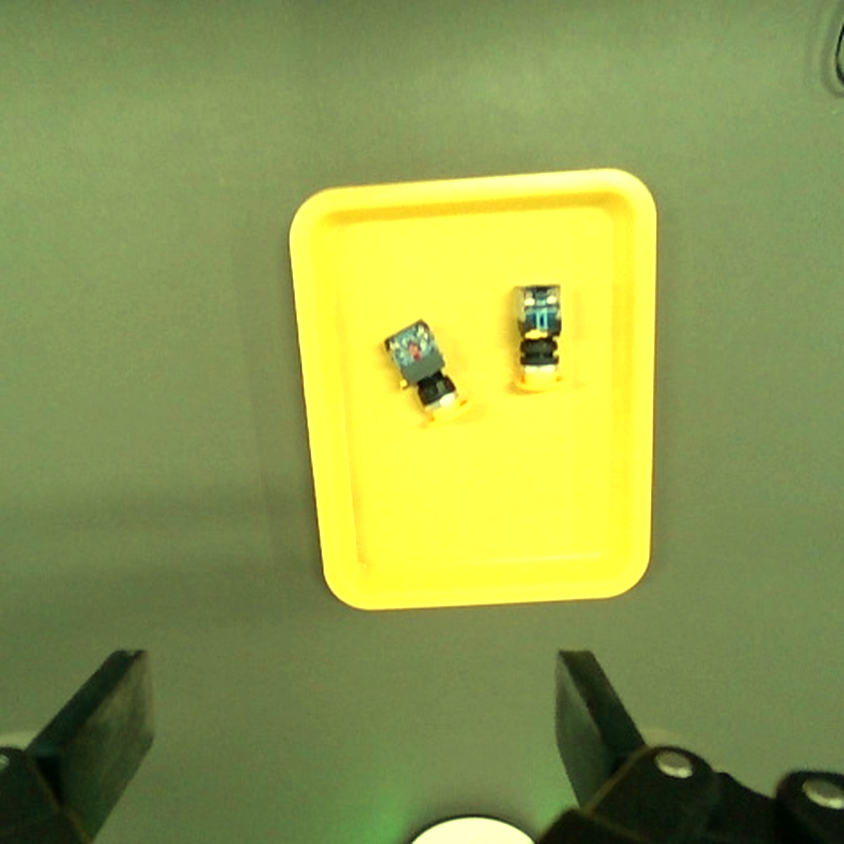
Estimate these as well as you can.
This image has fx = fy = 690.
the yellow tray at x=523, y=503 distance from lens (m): 0.577
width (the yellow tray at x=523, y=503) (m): 0.267
